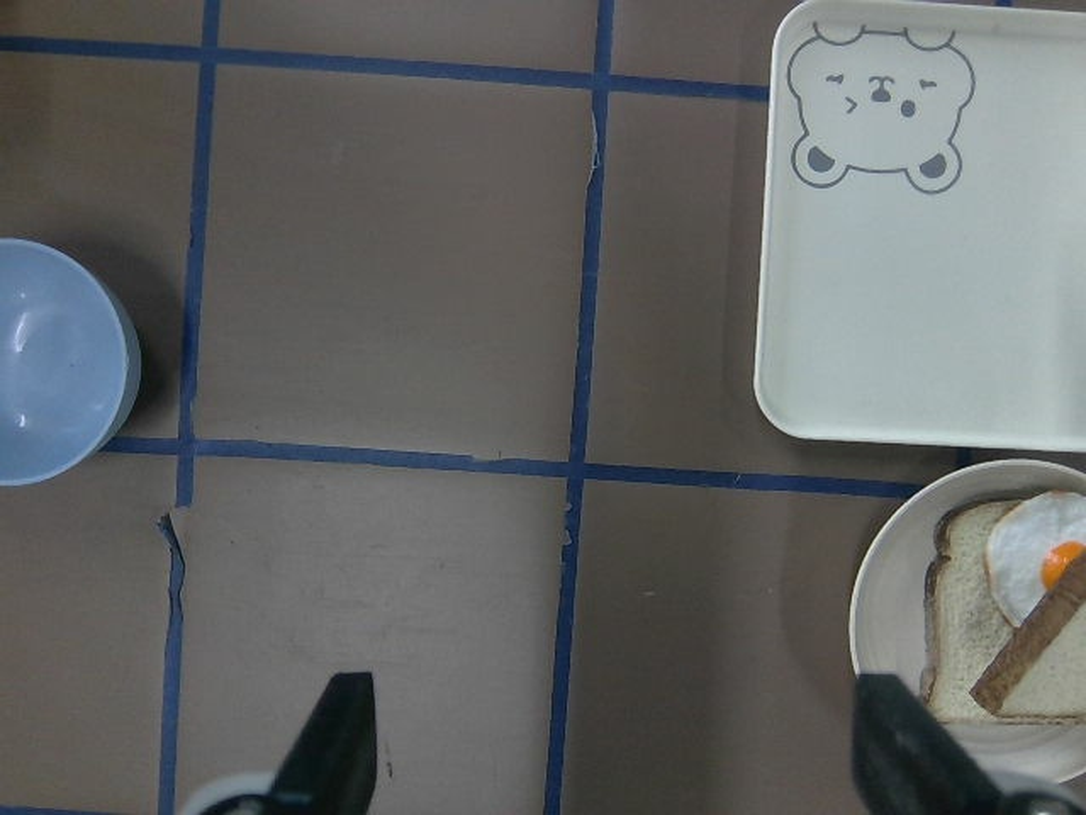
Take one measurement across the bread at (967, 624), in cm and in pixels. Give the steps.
True size ≈ 13.2 cm
Edges: (962, 721), (974, 504)
Size in pixels = √((974 − 962)² + (721 − 504)²) = 217 px
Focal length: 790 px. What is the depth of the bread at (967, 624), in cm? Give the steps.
Depth = focal length × true size ÷ size in pixels = 790 × 13.2 ÷ 217 = 48.1 cm
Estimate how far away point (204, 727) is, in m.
0.48
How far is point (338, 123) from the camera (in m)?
0.48
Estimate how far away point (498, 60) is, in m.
0.48
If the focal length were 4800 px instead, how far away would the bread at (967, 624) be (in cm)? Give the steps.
Depth = focal length × true size ÷ size in pixels = 4800 × 13.2 ÷ 217 = 292.0 cm
